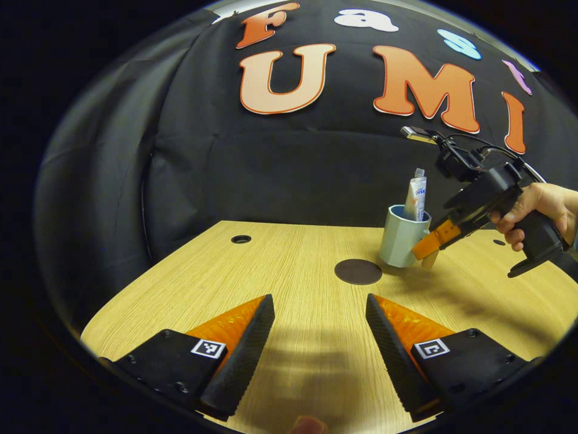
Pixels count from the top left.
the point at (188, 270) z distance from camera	35.4 centimeters
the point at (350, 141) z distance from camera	45.7 centimeters
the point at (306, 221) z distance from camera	58.3 centimeters
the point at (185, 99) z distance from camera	45.8 centimeters
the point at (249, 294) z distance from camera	29.2 centimeters
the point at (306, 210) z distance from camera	56.6 centimeters
